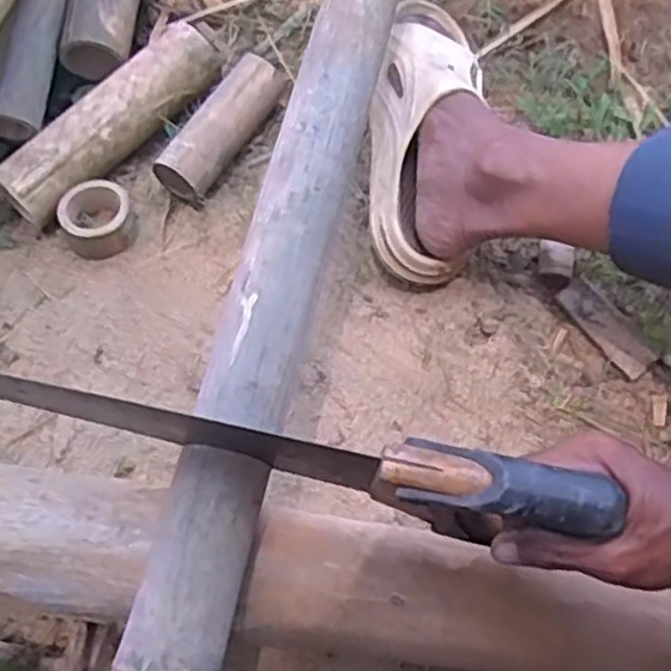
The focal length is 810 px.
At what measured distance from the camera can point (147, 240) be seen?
752mm

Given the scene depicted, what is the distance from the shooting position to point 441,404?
2.211 ft

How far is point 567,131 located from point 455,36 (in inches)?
5.43

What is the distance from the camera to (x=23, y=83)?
2.463 ft

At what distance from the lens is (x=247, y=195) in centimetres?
77.3

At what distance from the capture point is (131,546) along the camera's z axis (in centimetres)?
50.3

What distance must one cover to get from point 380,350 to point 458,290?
91 millimetres

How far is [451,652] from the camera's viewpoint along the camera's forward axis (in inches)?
20.58

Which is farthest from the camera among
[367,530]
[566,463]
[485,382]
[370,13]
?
[485,382]

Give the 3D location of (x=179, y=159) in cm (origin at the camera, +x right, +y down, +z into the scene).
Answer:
(-14.0, -15.7, 72.3)

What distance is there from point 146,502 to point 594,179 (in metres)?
0.39

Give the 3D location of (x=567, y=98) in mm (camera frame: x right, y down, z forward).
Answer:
(225, -229, 783)

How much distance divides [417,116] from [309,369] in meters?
0.23

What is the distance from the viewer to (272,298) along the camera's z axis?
512 millimetres

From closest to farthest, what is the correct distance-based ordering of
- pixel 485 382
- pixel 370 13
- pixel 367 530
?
pixel 367 530 < pixel 370 13 < pixel 485 382

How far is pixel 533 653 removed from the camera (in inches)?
20.94

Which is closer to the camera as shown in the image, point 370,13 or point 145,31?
point 370,13

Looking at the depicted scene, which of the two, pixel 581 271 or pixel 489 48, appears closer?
pixel 581 271

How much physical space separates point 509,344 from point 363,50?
0.900 feet

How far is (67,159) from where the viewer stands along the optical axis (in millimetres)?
727

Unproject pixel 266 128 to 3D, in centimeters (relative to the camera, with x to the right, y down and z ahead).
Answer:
(-6.8, -20.4, 79.6)

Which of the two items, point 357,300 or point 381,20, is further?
point 357,300

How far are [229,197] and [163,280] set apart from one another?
107 millimetres
